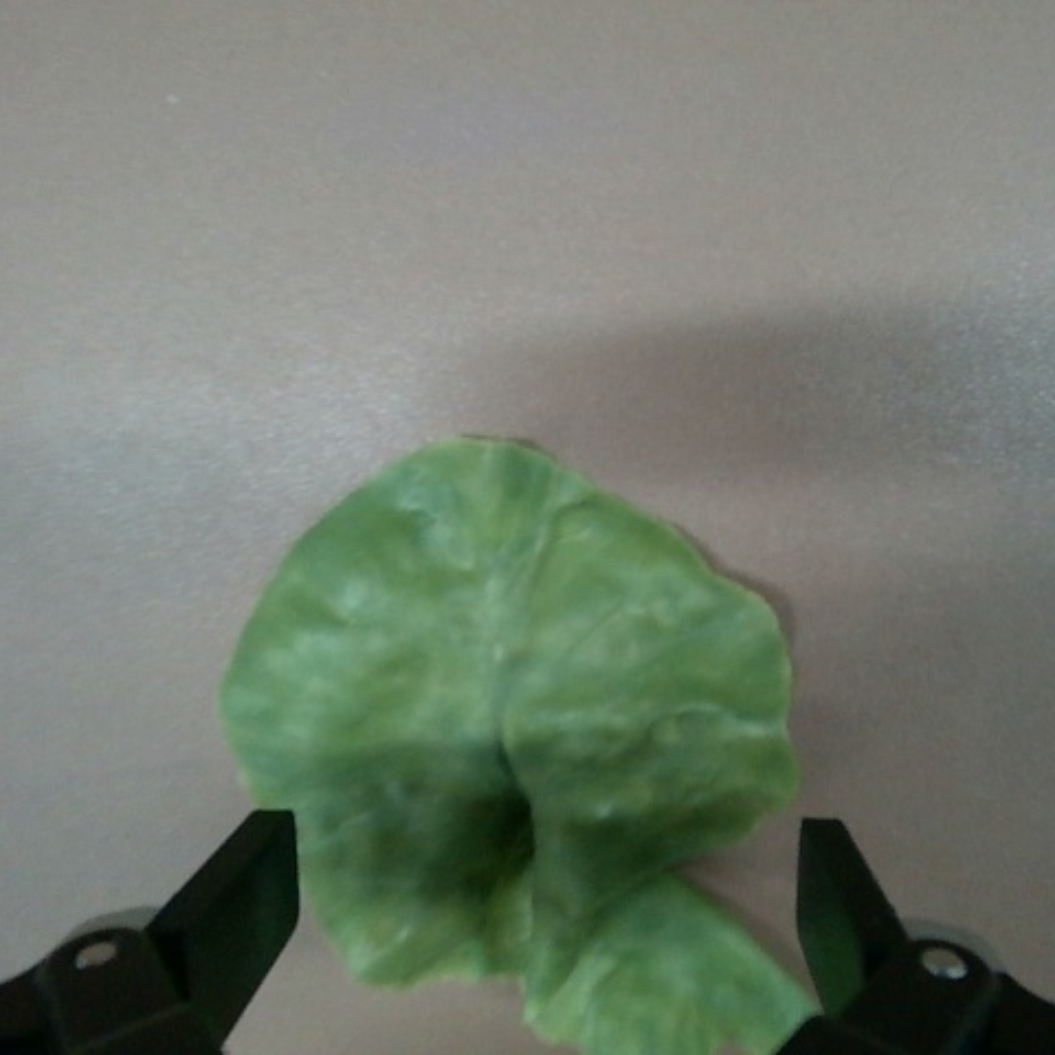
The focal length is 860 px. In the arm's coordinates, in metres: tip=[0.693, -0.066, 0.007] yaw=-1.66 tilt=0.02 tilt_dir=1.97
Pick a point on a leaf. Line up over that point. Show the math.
Leaf: at (519, 728)
Where the gripper would land: (549, 859)
Offset right in the picture ≈ -0.004 m
Offset up in the picture ≈ 0.027 m
Picture right, in the arm's axes = (cos(yaw), sin(yaw)) = (cos(-1.66), sin(-1.66)) = (-0.089, -0.996)
Picture up, in the arm's axes = (-sin(yaw), cos(yaw)) = (0.996, -0.089)
Move = offset right × picture right + offset up × picture up = -0.004 × (-0.089, -0.996) + 0.027 × (0.996, -0.089) = (0.027, 0.002) m
Goal = tip + move = (0.693, -0.066) + (0.027, 0.002) = (0.720, -0.064) m
Distance to move = √(0.027² + 0.002²) = 0.027 m
Already lined up (within 0.02 m)? 0.027 ≥ 0.02, so no
